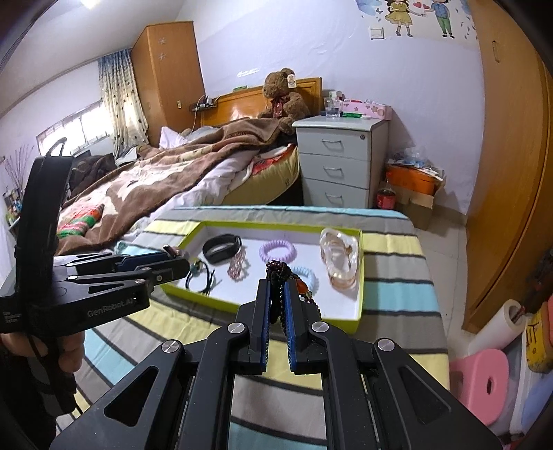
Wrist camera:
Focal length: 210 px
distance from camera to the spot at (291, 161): 108.0 cm
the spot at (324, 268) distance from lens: 28.9 cm
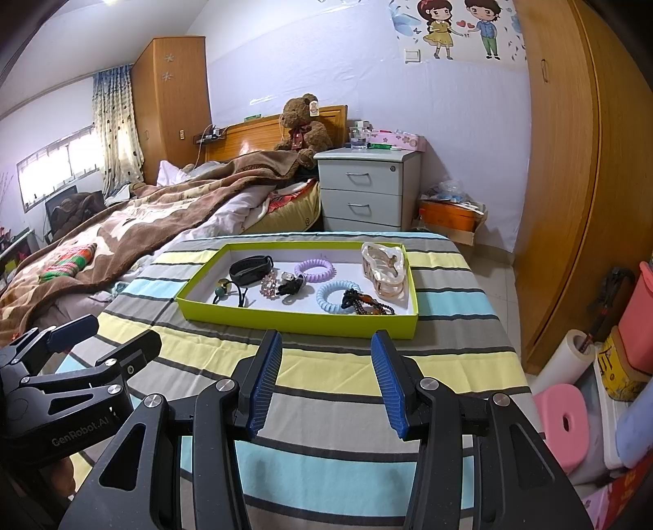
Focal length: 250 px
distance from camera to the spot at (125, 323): 27.8 cm
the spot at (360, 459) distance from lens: 14.4 cm
